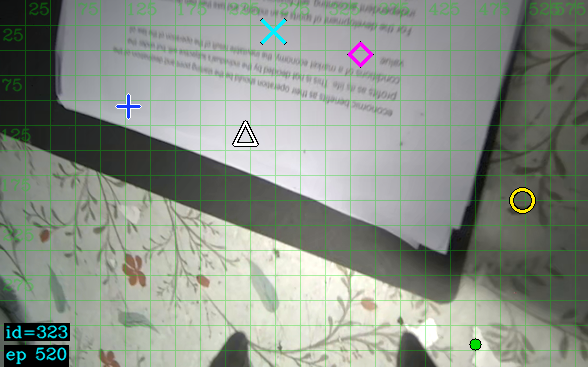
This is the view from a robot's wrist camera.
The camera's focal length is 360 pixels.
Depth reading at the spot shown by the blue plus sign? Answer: 0.193 m.
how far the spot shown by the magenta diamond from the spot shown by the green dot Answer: 0.111 m.
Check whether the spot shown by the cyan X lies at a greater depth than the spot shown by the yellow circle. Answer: Yes.
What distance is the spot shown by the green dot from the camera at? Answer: 0.134 m.
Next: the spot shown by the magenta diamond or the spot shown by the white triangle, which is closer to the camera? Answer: The spot shown by the magenta diamond.
